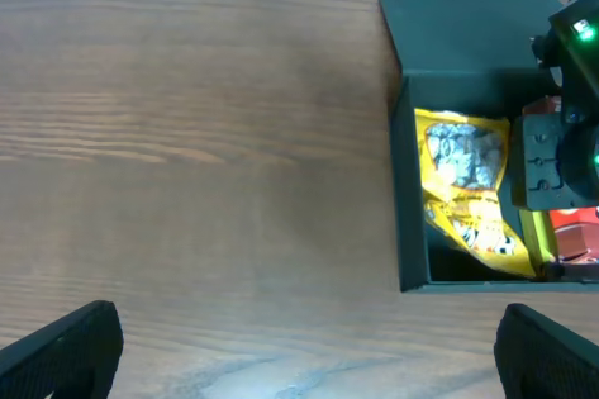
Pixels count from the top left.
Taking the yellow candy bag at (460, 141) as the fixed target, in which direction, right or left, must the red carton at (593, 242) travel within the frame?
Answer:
left
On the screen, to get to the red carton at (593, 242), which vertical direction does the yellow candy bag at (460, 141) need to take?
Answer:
down
